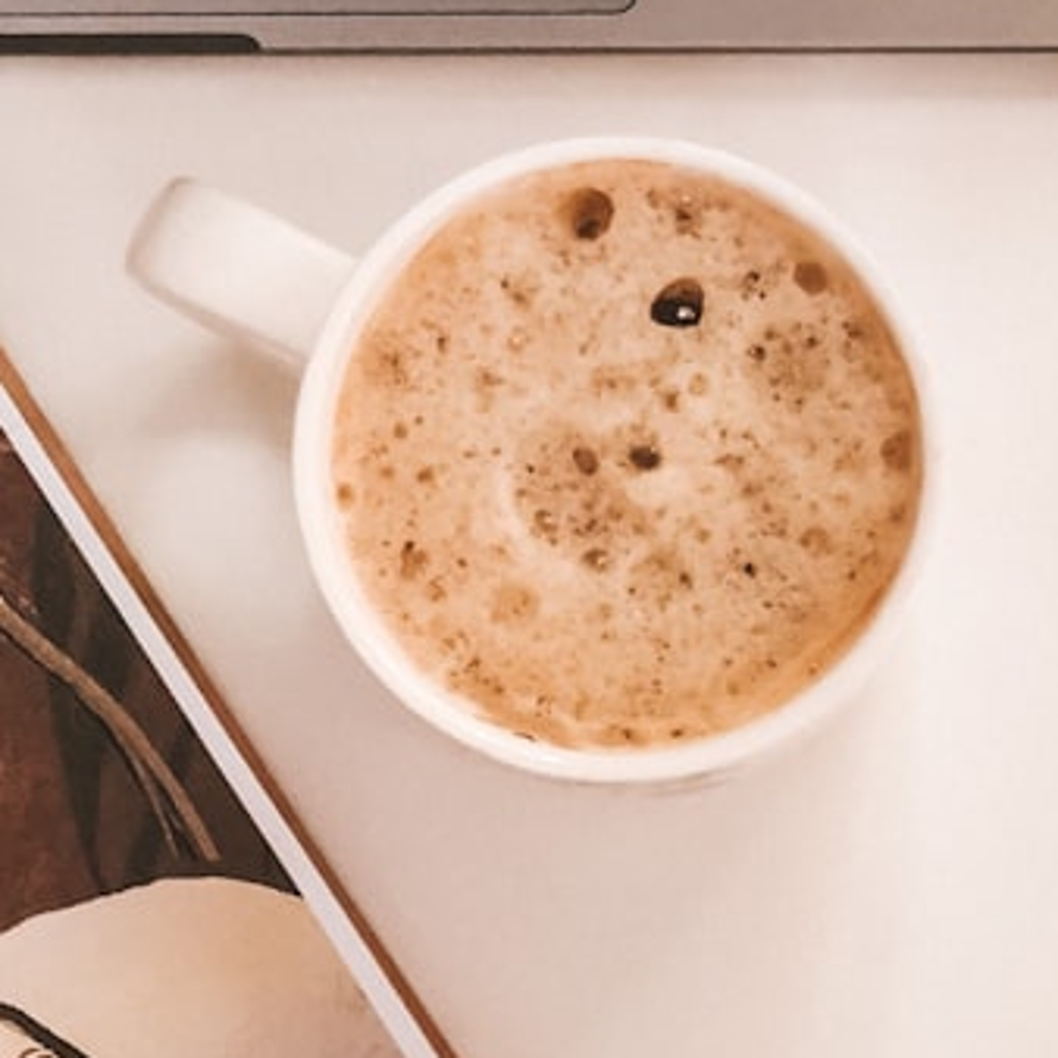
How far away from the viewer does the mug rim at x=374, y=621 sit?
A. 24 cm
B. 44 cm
B

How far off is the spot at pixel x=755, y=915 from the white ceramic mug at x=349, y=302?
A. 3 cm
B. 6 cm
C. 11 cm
C

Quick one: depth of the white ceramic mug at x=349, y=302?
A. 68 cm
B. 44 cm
B

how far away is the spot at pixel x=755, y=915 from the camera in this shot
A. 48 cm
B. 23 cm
A

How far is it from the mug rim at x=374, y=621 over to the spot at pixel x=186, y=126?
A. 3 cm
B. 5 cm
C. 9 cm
C

